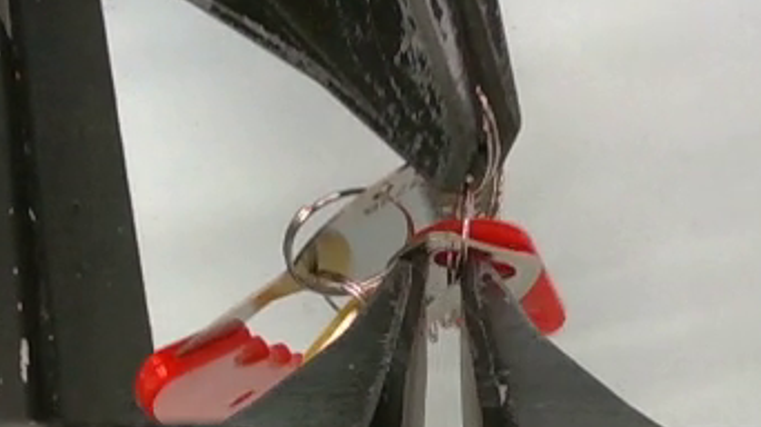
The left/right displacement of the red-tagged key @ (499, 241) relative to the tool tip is 0.9 cm right.
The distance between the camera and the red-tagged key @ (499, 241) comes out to 13.9 cm.
